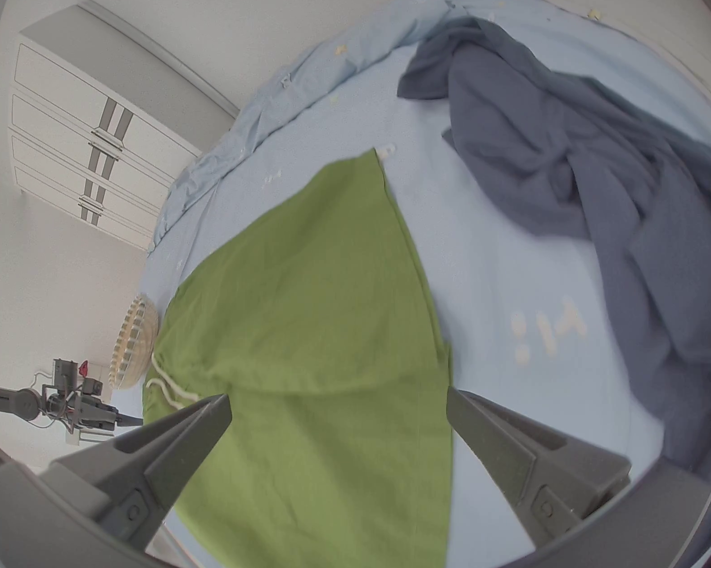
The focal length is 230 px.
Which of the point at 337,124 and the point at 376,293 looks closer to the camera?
the point at 376,293

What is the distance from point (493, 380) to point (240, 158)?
2.353 feet

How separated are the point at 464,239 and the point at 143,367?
0.66 meters

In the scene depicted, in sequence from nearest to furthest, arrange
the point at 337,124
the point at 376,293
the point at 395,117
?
the point at 376,293 → the point at 395,117 → the point at 337,124

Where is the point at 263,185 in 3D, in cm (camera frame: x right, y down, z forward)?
(-17.7, -19.3, 40.9)

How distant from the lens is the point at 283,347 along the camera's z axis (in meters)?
0.19

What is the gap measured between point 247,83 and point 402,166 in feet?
5.38

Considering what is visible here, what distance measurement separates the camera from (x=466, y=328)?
0.15 m

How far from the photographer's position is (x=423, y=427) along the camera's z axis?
132mm

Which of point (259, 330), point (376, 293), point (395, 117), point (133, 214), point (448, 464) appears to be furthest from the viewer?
point (133, 214)

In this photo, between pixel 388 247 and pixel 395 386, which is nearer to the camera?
pixel 395 386

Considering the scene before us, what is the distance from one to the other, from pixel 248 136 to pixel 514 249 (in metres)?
0.67

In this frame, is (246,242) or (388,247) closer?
(388,247)

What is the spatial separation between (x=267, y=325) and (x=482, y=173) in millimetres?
234

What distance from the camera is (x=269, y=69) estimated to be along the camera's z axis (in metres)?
1.06

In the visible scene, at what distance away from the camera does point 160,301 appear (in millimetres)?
532

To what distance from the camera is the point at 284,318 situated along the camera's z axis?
21.7 cm

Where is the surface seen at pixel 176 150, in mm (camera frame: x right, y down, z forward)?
(-1016, -781, 995)

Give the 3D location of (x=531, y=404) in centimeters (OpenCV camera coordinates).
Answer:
(10.5, 7.0, 11.1)

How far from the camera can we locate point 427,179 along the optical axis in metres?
0.21

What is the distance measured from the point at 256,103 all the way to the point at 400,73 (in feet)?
1.63

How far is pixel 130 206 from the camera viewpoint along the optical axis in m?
1.27

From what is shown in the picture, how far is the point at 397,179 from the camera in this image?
0.23 meters
